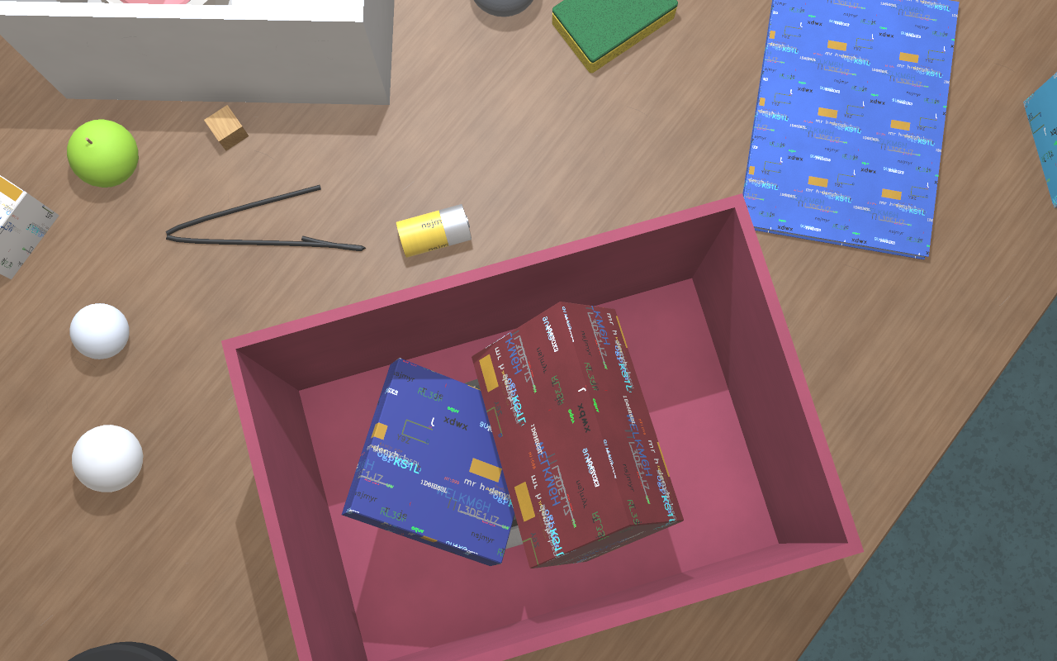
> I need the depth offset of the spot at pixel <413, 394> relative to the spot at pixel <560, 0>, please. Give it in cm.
Approximately -20.7 centimetres.
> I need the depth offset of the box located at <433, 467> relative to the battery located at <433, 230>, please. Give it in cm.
Approximately -14.1 centimetres.
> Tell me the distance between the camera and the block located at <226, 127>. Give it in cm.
Approximately 101.9 centimetres.
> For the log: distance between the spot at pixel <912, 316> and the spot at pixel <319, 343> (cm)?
Approximately 52.7 centimetres.
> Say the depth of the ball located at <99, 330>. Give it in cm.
Approximately 96.3 centimetres.
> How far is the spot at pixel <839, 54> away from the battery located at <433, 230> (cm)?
Approximately 40.9 centimetres.
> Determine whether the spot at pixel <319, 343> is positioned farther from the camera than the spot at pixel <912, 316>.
No.
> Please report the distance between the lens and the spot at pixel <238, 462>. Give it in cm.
Approximately 98.8 centimetres.
